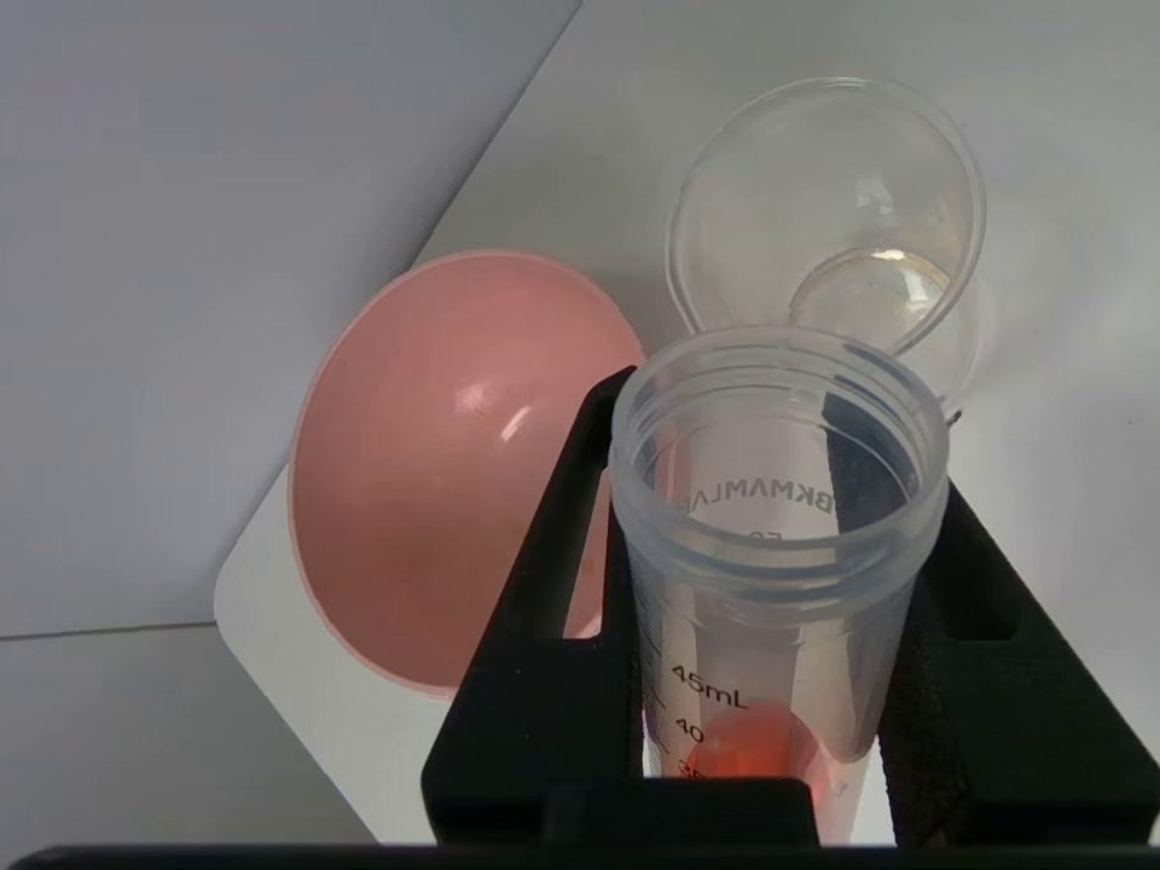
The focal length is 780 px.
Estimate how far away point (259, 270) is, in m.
0.318
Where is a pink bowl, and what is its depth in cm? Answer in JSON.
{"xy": [468, 360], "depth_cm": 31.6}
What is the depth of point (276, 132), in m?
0.290
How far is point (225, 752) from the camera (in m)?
0.471
